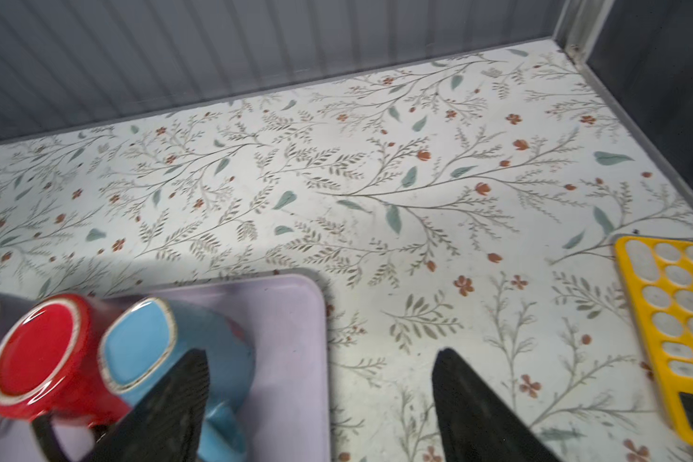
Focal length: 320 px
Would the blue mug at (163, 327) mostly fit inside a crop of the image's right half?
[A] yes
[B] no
[B]

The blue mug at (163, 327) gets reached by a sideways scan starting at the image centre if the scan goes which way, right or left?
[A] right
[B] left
[B]

